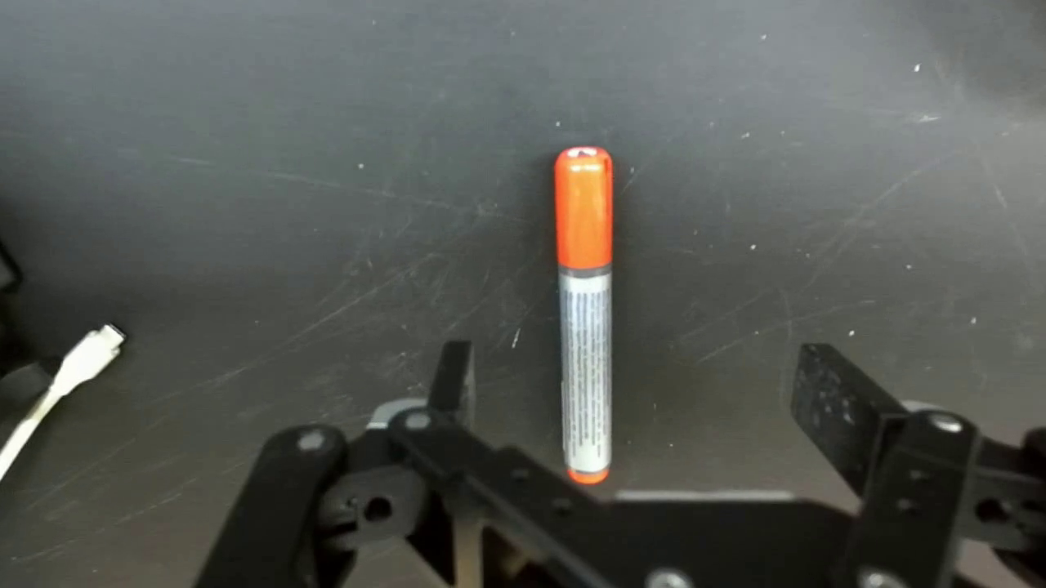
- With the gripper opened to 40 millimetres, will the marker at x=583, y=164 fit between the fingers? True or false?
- true
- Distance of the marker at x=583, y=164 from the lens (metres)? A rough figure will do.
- around 0.18 metres
